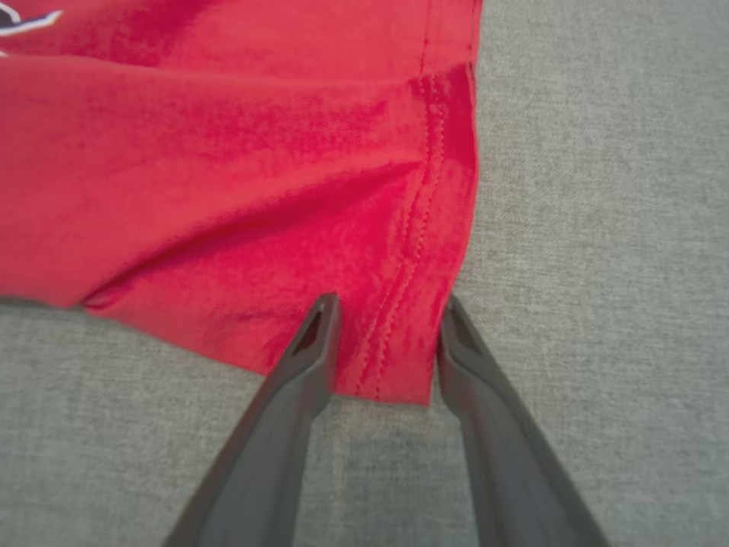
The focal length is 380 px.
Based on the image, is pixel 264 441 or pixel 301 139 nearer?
pixel 264 441

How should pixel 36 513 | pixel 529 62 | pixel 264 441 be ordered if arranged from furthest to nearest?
pixel 529 62 > pixel 36 513 > pixel 264 441

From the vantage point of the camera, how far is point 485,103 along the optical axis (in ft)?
0.444

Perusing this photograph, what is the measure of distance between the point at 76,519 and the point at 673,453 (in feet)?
0.530

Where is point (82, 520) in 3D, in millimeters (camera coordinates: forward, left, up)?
(95, 74, -64)

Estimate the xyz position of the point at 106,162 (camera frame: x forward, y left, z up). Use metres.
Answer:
(0.116, 0.081, 0.035)

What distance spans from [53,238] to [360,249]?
9.3cm

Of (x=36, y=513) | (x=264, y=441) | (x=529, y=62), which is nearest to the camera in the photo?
(x=264, y=441)

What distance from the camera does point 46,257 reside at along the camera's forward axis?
11.0 cm

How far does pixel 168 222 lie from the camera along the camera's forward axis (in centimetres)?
11.2

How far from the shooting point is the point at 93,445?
0.099m

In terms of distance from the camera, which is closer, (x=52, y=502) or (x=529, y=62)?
(x=52, y=502)

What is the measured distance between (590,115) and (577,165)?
0.080 feet

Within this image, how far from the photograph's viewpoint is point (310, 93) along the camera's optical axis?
0.123 metres

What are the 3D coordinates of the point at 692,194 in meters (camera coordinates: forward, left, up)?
(0.124, -0.114, 0.027)

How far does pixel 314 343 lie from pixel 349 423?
2.9 centimetres

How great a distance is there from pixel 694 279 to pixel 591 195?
0.134 ft

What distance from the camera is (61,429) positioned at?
0.100 meters

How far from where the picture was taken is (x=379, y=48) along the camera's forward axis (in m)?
0.142

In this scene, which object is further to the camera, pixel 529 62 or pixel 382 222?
pixel 529 62

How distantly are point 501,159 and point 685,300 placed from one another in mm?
72

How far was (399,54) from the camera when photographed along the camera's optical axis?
141 millimetres

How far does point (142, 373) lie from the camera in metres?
0.104
